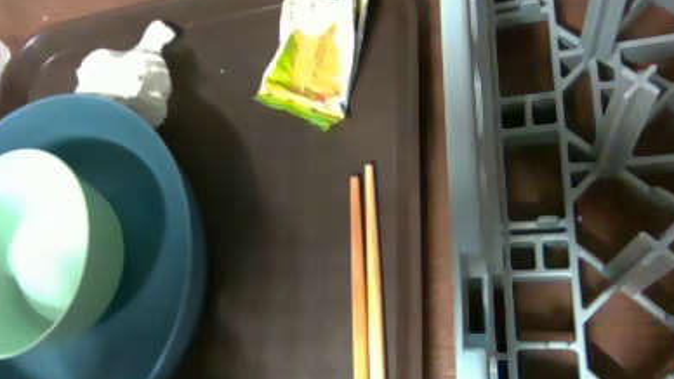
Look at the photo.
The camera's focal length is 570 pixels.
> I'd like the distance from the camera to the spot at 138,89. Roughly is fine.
31 cm
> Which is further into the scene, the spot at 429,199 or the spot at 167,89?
the spot at 167,89
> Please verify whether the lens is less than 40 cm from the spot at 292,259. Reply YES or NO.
YES
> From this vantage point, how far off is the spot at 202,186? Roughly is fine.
33 cm
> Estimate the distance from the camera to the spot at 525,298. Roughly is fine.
25 cm
